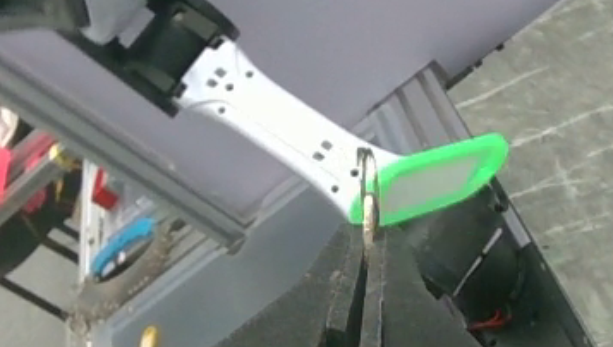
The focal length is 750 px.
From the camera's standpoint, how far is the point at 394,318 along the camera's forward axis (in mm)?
93

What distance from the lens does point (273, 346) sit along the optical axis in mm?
87

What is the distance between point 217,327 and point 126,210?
0.325m

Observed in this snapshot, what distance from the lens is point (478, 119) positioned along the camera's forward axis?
73.9 cm

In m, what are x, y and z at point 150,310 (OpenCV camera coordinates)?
(-0.183, 0.163, 0.931)

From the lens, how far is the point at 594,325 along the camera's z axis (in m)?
0.543

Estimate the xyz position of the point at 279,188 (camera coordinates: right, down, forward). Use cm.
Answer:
(-2.8, 1.6, 87.0)

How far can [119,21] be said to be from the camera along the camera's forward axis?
1.864ft

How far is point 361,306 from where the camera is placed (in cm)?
10.1

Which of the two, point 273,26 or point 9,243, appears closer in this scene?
point 273,26

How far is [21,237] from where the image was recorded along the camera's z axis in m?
1.447

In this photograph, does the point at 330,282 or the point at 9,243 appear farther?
the point at 9,243

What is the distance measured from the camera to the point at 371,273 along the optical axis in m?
0.113

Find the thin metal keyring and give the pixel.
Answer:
[366,188]

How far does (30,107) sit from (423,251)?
41.2cm

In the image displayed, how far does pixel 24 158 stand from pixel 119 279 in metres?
0.469

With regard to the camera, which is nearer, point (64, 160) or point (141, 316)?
point (141, 316)

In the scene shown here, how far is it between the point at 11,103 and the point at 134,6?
210 mm
